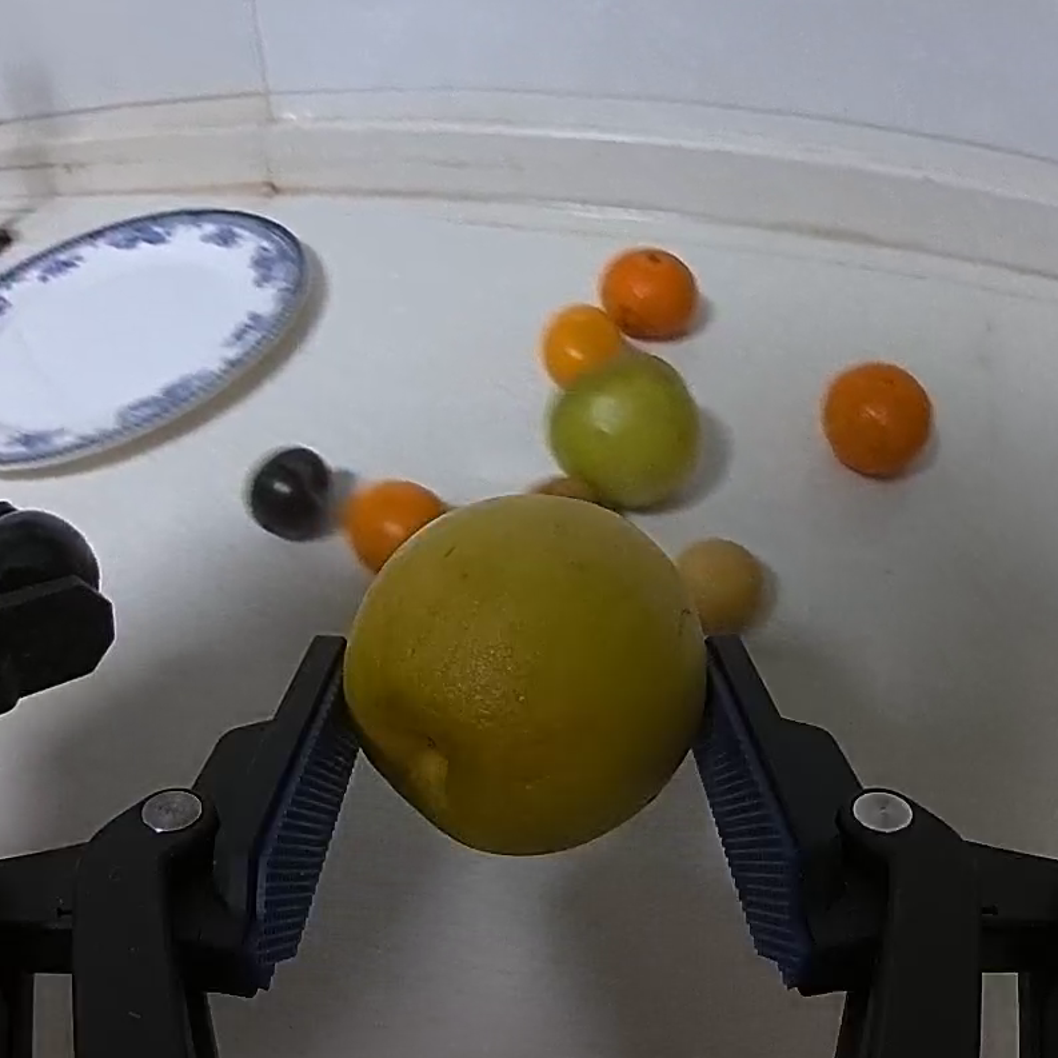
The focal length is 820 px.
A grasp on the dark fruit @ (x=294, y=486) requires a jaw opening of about 1.1 inches.
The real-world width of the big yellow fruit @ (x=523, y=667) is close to 1.8 inches.
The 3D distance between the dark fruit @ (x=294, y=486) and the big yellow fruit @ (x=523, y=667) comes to 7.1 inches.
